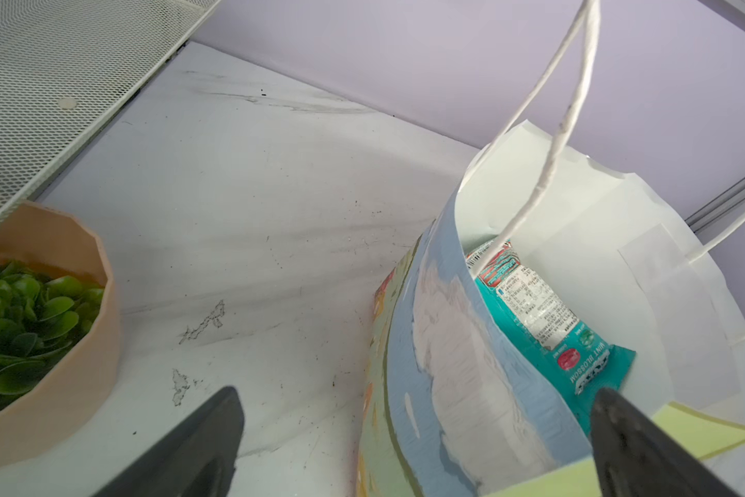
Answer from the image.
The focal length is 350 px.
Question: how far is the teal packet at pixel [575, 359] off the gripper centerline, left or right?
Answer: 4.6 inches right

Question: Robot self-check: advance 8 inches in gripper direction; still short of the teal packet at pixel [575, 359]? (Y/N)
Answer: N

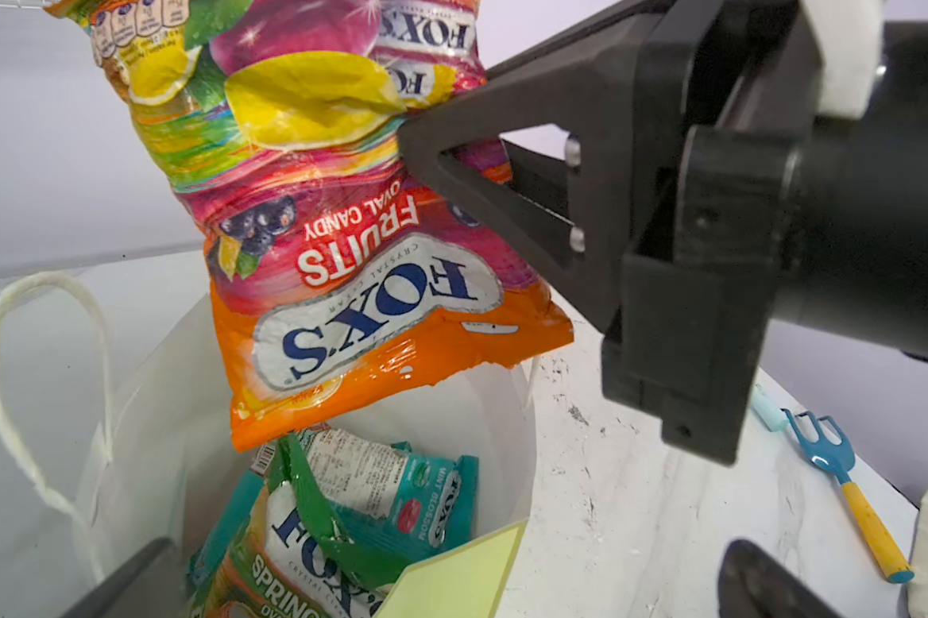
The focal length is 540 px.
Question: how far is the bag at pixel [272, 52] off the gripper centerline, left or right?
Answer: 1.9 inches left

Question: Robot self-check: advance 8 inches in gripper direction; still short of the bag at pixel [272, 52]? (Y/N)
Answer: N

